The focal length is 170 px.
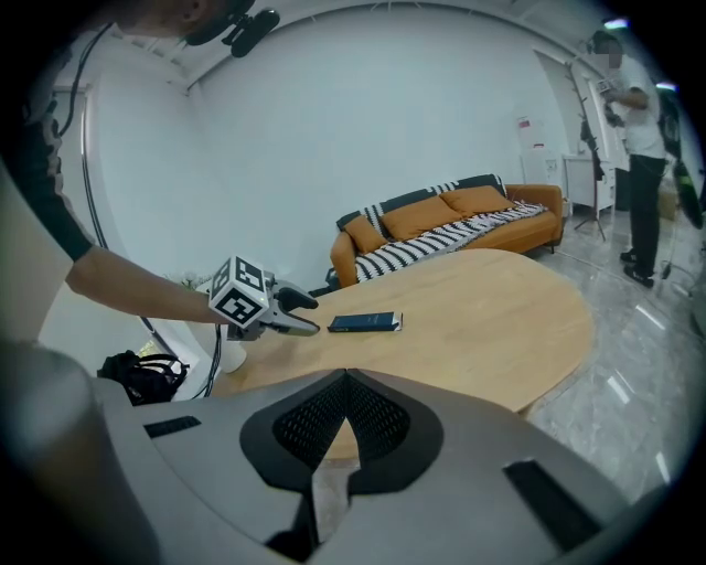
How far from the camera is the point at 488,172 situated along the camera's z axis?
1.073 metres

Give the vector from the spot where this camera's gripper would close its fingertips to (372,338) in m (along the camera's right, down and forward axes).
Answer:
(0.057, 0.058, 0.238)

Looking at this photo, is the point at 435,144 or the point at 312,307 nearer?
the point at 312,307

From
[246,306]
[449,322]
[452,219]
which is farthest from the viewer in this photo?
[452,219]

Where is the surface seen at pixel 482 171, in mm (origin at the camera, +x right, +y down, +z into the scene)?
(1202, -1032, 1078)

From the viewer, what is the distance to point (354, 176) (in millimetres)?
1180

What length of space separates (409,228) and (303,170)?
3.108 feet

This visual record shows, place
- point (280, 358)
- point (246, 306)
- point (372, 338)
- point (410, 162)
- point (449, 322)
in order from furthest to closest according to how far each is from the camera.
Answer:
point (410, 162) > point (280, 358) > point (372, 338) > point (449, 322) > point (246, 306)

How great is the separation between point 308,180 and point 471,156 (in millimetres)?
1431

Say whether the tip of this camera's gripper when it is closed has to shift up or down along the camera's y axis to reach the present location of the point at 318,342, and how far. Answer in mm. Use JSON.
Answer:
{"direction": "down", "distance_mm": 86}

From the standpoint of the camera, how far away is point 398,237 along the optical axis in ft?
3.385

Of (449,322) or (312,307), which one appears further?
(312,307)

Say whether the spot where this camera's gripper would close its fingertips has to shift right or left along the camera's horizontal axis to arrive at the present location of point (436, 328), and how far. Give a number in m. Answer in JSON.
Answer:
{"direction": "right", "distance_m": 0.178}

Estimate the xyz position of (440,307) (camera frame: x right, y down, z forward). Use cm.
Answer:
(20.4, 4.7, 34.1)

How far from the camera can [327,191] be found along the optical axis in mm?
1233

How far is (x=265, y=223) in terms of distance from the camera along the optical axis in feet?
4.360

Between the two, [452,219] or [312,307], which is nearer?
[312,307]

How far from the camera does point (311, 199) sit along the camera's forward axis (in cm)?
125.8

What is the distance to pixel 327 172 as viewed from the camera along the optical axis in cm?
116.7

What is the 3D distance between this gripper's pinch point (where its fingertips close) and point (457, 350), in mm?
237

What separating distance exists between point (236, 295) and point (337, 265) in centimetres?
68.4

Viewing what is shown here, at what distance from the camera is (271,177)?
1160mm

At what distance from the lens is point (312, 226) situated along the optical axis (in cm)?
136.1

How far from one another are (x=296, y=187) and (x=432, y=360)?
1457mm

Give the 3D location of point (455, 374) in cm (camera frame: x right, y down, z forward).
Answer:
(15.9, 13.3, 20.8)

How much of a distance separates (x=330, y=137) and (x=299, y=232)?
2.695ft

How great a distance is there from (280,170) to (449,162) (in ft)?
4.609
